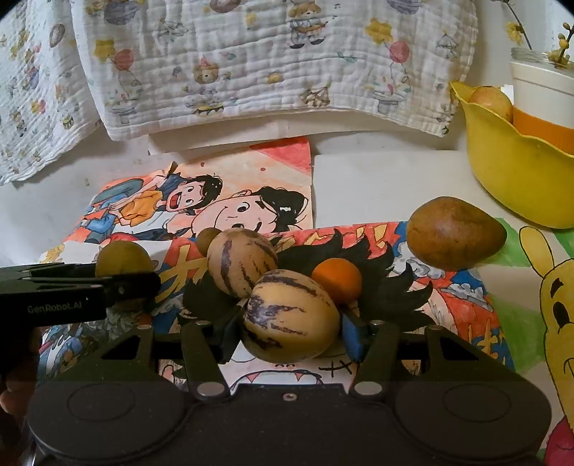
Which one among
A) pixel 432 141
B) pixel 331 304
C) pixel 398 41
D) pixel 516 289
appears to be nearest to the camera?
pixel 331 304

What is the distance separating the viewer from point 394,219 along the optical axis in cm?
22.8

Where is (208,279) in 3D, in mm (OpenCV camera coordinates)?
(-67, 27, 212)

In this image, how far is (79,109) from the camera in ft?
0.848

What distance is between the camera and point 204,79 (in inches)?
9.92

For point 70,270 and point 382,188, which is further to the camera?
point 382,188

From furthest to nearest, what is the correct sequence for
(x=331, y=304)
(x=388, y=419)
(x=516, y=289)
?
(x=516, y=289) > (x=331, y=304) > (x=388, y=419)

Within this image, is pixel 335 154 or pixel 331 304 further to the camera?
pixel 335 154

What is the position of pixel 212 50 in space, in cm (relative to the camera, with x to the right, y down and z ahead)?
(-8.5, -21.6, 22.7)

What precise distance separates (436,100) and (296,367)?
30.5 centimetres

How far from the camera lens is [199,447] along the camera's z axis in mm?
37

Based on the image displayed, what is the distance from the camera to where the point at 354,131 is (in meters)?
0.312

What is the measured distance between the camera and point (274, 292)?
0.394ft

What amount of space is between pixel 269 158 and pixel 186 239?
0.506 feet

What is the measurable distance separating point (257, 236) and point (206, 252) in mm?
64

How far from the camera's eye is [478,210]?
0.481 feet

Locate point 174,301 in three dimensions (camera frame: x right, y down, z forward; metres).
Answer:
(-0.094, 0.044, 0.201)

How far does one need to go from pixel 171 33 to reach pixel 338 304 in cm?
32.0

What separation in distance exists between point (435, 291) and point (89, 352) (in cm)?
27.9

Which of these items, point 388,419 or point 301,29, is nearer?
point 388,419

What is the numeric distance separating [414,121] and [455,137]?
74 mm

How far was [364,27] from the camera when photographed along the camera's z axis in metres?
0.197

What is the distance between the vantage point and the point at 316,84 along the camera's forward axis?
0.252 meters
